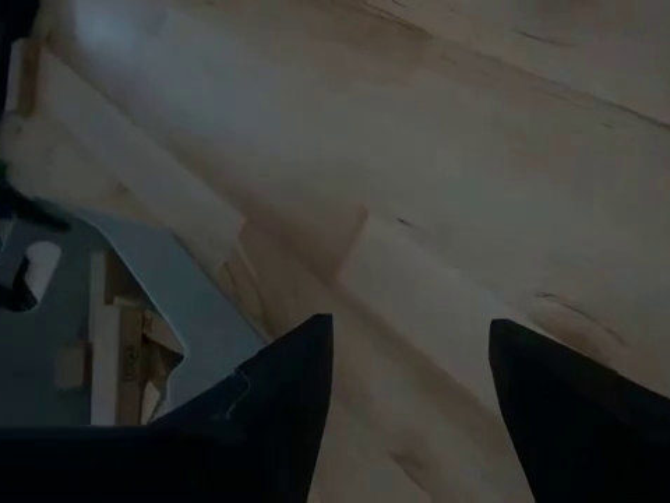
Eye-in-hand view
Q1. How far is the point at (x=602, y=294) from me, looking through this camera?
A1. 16.8 cm

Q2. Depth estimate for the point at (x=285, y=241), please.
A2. 26.9 cm

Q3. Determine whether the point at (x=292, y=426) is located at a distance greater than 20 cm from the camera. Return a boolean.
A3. false

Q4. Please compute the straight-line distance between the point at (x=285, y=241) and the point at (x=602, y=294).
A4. 16.8 cm

